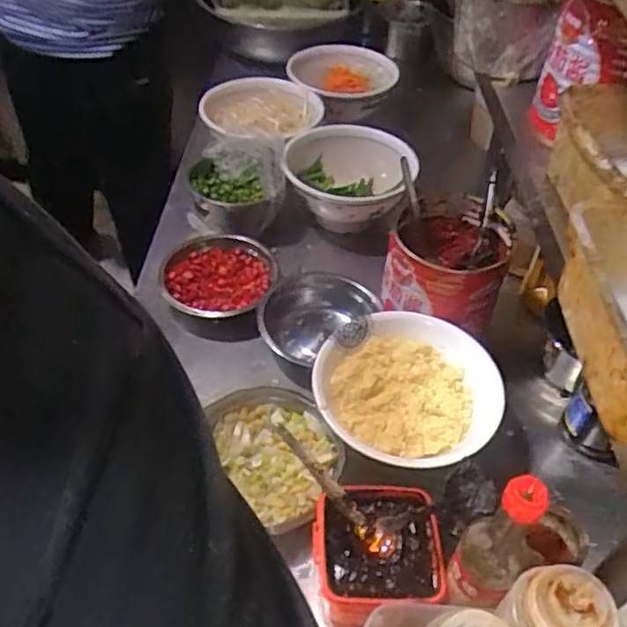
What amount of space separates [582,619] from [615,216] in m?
0.324

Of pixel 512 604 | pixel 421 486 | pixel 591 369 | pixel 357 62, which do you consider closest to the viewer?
pixel 512 604

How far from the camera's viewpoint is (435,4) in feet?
4.668

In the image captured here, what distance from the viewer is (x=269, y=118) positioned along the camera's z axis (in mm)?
1155

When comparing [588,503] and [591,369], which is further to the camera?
[588,503]

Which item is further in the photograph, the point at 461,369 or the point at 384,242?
the point at 384,242

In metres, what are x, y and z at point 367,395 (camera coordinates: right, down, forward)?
(0.065, 0.098, 0.757)

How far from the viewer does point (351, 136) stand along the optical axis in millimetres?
1074

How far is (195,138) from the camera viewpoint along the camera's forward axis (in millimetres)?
1124

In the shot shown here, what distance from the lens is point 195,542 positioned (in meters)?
0.202

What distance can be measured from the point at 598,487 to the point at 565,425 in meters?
0.078

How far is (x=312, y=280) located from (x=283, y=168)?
0.631 feet

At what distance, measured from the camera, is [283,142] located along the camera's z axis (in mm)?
997

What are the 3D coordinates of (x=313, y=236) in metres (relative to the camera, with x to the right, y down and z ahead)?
(-0.001, -0.126, 1.037)

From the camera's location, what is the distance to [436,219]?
0.874 meters

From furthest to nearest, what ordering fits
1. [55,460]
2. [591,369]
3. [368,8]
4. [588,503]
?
[368,8], [588,503], [591,369], [55,460]

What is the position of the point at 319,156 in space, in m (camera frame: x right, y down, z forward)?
(0.010, -0.264, 1.064)

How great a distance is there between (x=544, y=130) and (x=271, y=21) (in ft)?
2.614

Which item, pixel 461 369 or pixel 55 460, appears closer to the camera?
pixel 55 460

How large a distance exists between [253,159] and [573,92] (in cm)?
48.9

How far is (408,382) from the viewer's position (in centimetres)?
75.8

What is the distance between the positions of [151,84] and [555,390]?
1160mm

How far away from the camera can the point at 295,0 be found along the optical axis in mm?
1439
